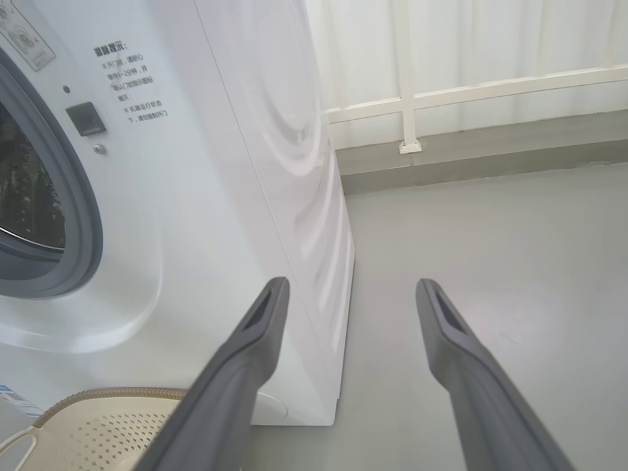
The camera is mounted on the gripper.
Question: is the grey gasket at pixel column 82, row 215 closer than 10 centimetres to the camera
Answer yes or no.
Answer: No

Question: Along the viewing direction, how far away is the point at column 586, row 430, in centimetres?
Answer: Somewhere near 36.8 centimetres.

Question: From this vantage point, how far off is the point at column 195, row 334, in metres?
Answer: 0.353 metres from the camera.

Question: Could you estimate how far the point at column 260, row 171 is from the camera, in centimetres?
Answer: Around 29.9 centimetres.

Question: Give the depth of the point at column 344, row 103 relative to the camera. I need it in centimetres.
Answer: About 110.8 centimetres from the camera.

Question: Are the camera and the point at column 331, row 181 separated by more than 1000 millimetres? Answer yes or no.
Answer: No

